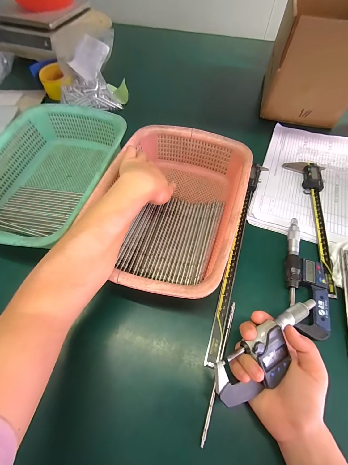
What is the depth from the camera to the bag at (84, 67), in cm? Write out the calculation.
Opposite edges: (85, 24), (85, 106)
True span across the view ~ 21.9 cm
Apparent span = 106 - 24 = 82 px
Focal length ~ 220 px
Distance from the camera = focal length * true span / apparent span = 220 * 21.9 / 82 = 58.8 cm
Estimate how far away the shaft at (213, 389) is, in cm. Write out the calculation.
Opposite edges: (233, 302), (201, 448)
True span across the view ~ 19.0 cm
Apparent span = sqrt((233 - 201)**2 + (448 - 302)**2) = 149 px
Distance from the camera = focal length * true span / apparent span = 220 * 19.0 / 149 = 28.1 cm
